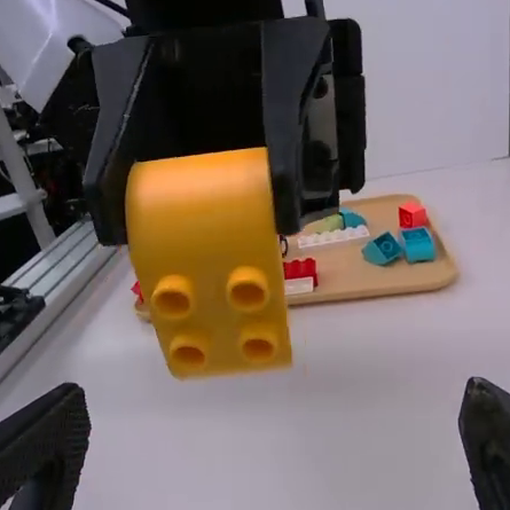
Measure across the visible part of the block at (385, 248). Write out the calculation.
Real size ≈ 4.3 cm
Opposite edges: (367, 261), (397, 241)
Size in pixels = sqrt((397 - 367)^2 + (261 - 241)^2) = 36 px
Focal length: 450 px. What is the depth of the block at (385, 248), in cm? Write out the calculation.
Distance from the camera = focal length * real size / size in pixels = 450 * 4.3 / 36 = 53.8 cm
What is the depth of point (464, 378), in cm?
35.9
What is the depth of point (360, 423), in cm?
33.9
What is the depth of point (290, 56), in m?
0.120
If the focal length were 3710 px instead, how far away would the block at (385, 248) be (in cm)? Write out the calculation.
Distance from the camera = focal length * real size / size in pixels = 3710 * 4.3 / 36 = 443.1 cm
